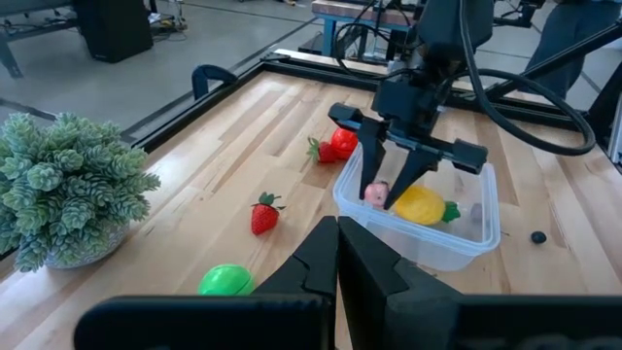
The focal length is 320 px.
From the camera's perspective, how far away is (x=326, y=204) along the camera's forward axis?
41.8cm

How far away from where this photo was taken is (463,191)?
17.96 inches

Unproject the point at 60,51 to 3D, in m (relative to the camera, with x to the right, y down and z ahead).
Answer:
(-2.630, -1.321, 3.237)

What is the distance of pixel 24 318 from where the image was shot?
0.901 ft

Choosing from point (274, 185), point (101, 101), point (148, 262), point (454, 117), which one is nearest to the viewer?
point (148, 262)

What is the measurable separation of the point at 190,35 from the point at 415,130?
14.202 ft

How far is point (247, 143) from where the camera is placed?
1.707 ft

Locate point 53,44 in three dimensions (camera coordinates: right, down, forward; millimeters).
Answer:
(-2818, -1453, 3379)

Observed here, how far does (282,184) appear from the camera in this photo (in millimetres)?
445

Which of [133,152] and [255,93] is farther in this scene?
[255,93]

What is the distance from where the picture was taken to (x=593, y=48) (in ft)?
1.746

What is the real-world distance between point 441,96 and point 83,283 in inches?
15.80

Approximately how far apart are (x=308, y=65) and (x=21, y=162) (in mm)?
656

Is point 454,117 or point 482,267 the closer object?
point 482,267

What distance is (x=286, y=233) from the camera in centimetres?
37.4

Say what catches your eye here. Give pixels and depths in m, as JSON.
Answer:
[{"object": "strawberry", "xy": [265, 214], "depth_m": 0.366}, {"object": "yellow lemon", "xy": [420, 205], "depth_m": 0.359}]

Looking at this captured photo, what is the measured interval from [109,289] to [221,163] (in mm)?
221

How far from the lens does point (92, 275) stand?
311 mm
